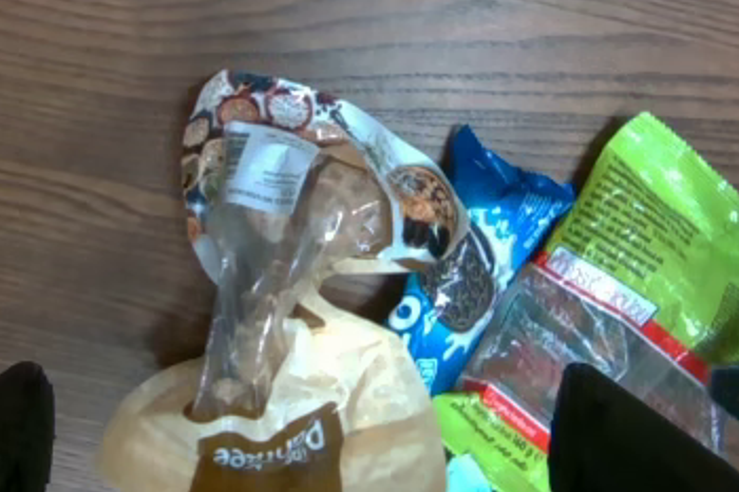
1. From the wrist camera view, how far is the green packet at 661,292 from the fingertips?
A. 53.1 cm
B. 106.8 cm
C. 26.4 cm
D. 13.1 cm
C.
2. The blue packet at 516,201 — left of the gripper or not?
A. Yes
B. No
B.
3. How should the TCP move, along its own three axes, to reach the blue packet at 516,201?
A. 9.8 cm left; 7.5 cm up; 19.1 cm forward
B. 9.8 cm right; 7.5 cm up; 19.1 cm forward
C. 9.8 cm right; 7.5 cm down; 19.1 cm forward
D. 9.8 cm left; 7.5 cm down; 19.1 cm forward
C.
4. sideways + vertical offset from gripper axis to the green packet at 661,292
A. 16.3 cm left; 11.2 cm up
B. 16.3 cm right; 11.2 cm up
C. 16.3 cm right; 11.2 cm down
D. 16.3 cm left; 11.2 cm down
C.
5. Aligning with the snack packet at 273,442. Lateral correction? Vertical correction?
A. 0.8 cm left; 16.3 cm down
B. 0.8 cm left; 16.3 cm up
A.
